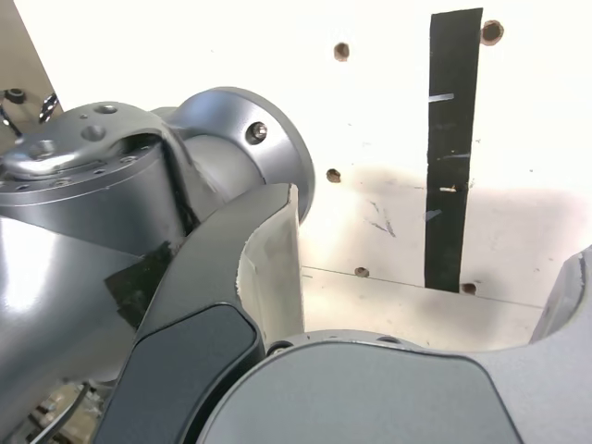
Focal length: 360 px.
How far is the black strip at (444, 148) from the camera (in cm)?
16.7
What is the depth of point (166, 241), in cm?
14.0
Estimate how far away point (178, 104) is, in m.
0.237
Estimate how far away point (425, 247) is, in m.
0.212
